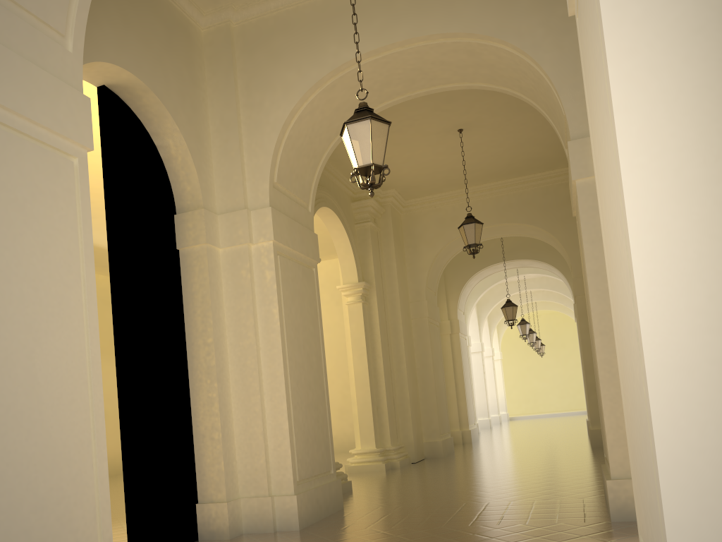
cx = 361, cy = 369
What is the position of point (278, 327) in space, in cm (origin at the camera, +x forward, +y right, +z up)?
(766, -103, 53)

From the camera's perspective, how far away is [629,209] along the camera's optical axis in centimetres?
220

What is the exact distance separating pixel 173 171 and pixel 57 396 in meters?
4.27

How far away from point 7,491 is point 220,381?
3797 mm

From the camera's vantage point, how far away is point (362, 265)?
570 inches

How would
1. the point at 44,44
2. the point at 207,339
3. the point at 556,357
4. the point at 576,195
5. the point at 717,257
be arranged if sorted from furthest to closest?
the point at 556,357
the point at 207,339
the point at 576,195
the point at 44,44
the point at 717,257

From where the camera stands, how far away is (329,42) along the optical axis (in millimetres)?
7548

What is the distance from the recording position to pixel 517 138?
12.7 m

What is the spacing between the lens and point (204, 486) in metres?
7.47

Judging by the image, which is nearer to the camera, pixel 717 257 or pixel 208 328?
pixel 717 257

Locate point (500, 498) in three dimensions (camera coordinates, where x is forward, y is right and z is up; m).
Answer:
(8.38, 1.90, -1.75)

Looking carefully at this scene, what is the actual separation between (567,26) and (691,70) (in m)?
5.31

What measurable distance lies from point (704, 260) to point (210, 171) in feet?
22.5

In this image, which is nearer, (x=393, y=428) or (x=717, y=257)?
(x=717, y=257)

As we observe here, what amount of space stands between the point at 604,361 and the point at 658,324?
14.8 ft

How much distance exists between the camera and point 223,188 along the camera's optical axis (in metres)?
7.86

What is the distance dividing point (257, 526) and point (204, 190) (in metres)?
4.18

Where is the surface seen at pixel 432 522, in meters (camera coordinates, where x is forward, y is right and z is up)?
(7.14, 0.83, -1.77)

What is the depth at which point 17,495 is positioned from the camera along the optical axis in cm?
387

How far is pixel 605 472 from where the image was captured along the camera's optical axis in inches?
272

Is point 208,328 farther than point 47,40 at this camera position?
Yes

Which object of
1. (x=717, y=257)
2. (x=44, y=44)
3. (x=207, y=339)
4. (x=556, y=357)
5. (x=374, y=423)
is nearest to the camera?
(x=717, y=257)

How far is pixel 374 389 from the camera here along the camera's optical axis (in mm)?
14270
